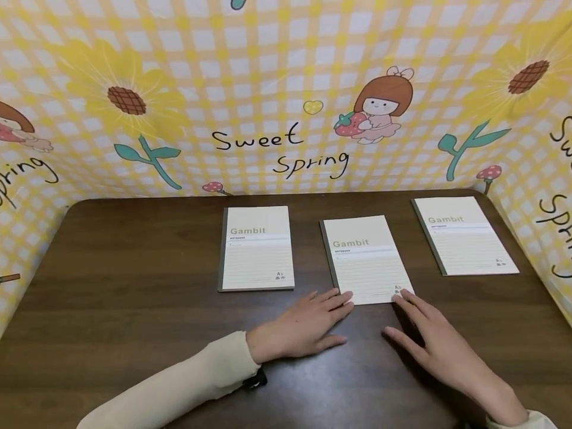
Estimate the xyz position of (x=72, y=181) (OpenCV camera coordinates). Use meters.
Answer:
(-0.486, -0.085, 0.634)

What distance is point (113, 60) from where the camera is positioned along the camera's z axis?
0.373m

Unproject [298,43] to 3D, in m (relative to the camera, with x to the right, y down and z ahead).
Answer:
(0.016, -0.248, 0.381)

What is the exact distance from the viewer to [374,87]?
1.556 feet

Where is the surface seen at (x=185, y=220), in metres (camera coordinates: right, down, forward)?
(-0.235, 0.015, 0.663)

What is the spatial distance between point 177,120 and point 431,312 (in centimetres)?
54.0

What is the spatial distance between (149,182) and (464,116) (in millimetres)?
638

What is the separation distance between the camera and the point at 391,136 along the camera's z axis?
1.832ft

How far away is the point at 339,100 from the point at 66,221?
2.200 feet

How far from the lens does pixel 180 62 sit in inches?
14.68

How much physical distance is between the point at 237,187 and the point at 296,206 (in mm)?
145

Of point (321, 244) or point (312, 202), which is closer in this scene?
point (321, 244)

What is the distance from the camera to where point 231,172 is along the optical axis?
604 mm

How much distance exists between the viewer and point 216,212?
676 mm

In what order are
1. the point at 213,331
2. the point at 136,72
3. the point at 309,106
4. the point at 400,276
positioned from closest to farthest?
the point at 136,72, the point at 309,106, the point at 213,331, the point at 400,276

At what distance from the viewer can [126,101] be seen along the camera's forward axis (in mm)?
436

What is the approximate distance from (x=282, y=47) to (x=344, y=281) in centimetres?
44.8

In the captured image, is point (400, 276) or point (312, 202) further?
point (312, 202)

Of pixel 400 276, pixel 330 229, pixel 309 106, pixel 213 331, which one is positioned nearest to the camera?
pixel 309 106

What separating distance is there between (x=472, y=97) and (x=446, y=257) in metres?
0.329

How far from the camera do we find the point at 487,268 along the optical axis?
59.0 centimetres

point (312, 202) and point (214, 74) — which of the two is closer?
point (214, 74)

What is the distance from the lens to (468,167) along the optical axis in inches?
26.22
